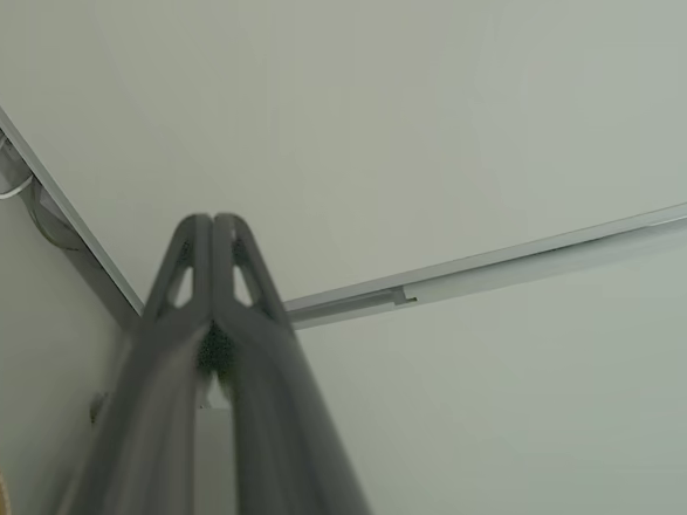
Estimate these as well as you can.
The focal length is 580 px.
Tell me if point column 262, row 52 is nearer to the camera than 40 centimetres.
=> Nope.
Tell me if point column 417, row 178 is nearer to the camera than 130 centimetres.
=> Yep.
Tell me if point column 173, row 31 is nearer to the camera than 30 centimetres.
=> Nope.
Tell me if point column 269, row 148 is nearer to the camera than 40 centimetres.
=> Nope.
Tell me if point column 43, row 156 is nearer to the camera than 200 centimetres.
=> Yep.
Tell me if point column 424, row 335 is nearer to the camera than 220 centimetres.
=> Yep.
